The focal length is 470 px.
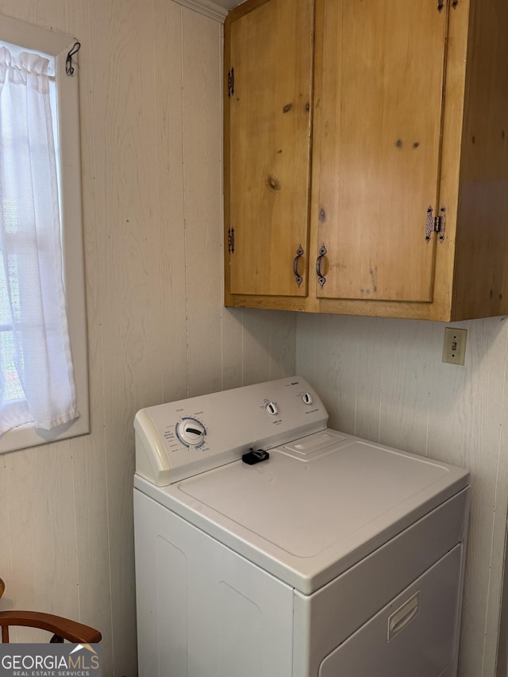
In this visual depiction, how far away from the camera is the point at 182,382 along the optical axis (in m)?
1.66

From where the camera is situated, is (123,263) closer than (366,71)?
No

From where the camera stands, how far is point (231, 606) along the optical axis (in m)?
1.07

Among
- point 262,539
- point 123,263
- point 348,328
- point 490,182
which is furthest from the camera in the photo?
point 348,328

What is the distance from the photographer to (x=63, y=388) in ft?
4.33

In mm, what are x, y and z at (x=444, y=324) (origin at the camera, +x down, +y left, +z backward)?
(-46, -613, -1530)

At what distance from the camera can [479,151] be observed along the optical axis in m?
1.15

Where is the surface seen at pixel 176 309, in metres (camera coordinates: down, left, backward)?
(-0.10, 0.26, -1.61)

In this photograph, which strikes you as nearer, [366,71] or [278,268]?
[366,71]

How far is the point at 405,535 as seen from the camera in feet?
3.73

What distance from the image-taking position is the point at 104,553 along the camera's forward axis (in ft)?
4.86

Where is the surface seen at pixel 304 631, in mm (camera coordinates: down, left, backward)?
(558, -96, -905)

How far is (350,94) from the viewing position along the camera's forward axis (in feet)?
4.18

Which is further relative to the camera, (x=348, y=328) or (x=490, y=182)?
(x=348, y=328)

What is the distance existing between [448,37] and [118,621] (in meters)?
1.87

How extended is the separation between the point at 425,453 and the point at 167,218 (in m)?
1.17

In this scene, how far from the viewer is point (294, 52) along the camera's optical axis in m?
1.39

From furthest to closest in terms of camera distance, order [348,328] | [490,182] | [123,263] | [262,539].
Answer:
1. [348,328]
2. [123,263]
3. [490,182]
4. [262,539]

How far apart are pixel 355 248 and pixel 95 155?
0.79 m

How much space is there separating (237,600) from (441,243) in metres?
0.95

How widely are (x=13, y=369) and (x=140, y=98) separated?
88 cm

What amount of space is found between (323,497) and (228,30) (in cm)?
151

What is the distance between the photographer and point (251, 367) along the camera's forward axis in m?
1.88
